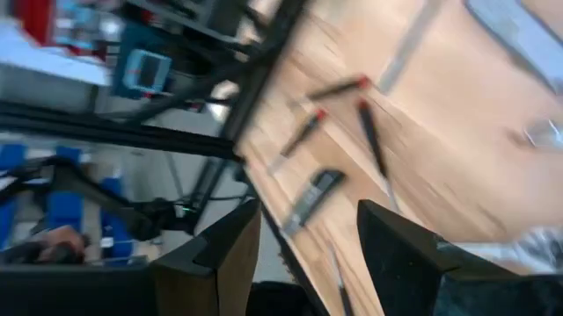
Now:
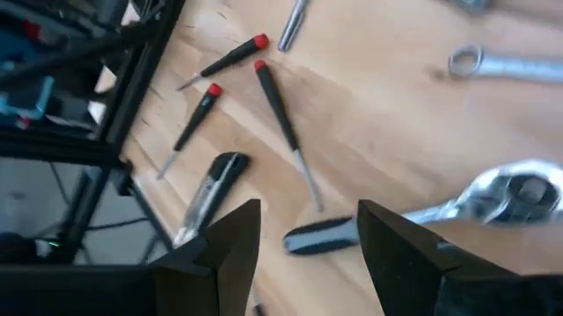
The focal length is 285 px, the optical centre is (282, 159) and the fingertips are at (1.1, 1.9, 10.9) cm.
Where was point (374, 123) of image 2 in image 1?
[452, 167]
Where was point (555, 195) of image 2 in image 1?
out of view
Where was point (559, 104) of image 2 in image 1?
out of view
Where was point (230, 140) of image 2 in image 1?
[330, 157]
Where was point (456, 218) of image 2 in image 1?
[514, 258]
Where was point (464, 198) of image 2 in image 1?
[520, 245]
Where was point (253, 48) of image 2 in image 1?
[354, 84]
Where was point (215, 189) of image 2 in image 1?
[314, 193]
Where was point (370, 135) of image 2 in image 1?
[447, 176]
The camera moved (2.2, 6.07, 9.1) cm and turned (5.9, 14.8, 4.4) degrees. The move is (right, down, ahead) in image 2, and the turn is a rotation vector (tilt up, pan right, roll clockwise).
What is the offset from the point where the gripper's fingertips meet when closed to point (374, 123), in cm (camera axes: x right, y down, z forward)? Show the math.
Same point in image 1: (452, 167)
Lens distortion: small
With the camera's turn undone = (452, 167) rotated by (-5.9, -14.8, -4.4) degrees = (366, 185)
Parallax in y = 185 - 123 = 62 px
Pixels from centre = 185 - 159 = 26 px
Depth = (focal length * move down - pixels from centre * move ahead) / parallax = (285 * 6.07 - 26 * 9.1) / 62 = (1729.95 - 236.6) / 62 = 1493.35 / 62 = 24.1 cm
Right of the camera = (x - centre x) * depth / focal length = (374 - 282) * 24.1 / 285 = 7.8 cm
Down from the camera = (y - centre y) * depth / focal length = (123 - 159) * 24.1 / 285 = -3.0 cm
From the fingertips = (right, down, depth) - fingertips = (7.8, -3.0, 24.1) - (1.1, 1.9, 10.9) = (6.7, -4.9, 13.2) cm
Between the fingers? no
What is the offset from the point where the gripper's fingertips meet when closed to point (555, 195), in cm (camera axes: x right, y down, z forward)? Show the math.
Same point in image 1: out of view, so can't triangulate
Depth ≈ 14.8 cm
Right of the camera ≈ 14.4 cm
Down from the camera ≈ 1.9 cm
From the fingertips = (right, down, depth) - fingertips = (14.4, 1.9, 14.8) - (1.1, 1.9, 10.9) = (13.3, 0.0, 3.9) cm
Between the fingers? no
